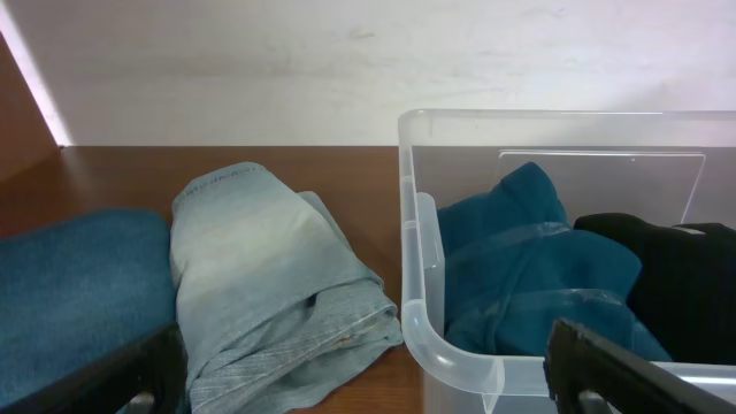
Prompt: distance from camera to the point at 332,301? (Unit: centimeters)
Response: 26.5

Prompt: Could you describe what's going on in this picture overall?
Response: Folded or bundled fabric items, including a light blue denim piece and a darker blue one, lie on a brown wooden surface beside a clear plastic bin. The bin holds teal and black cloth, and a pale wall is behind everything. Dark gripper fingers poke into view along the bottom edge.

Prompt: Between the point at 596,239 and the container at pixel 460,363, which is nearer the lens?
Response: container at pixel 460,363

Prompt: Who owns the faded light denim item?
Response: I can't tell from the photo who owns it.

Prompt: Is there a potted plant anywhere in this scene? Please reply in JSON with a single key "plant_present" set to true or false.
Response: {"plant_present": false}

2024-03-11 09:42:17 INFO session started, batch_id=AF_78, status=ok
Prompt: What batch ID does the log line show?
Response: The batch ID is AF_78.

